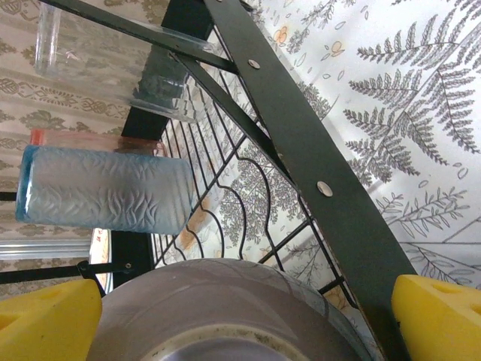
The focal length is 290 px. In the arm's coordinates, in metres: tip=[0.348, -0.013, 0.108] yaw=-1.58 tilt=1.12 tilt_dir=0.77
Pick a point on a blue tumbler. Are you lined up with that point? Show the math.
Blue tumbler: at (104, 188)
Where the gripper would land, going straight down: (403, 276)
Gap right in the image ≈ -0.192 m
Gap up in the image ≈ 0.071 m
Image right, in the arm's axes = (cos(yaw), sin(yaw)) = (cos(-1.58), sin(-1.58)) = (-0.009, -1.000)
Image up, in the arm's axes = (-sin(yaw), cos(yaw)) = (1.000, -0.009)
Move = gap right · image right + gap up · image up = -0.192 · (-0.009, -1.000) + 0.071 · (1.000, -0.009) = (0.073, 0.191) m
Target = tip + move = (0.348, -0.013) + (0.073, 0.191) = (0.421, 0.178) m
Distance to move = √(0.073² + 0.191²) = 0.204 m
Lined up (within 0.02 m)? 0.204 ≥ 0.02, so no
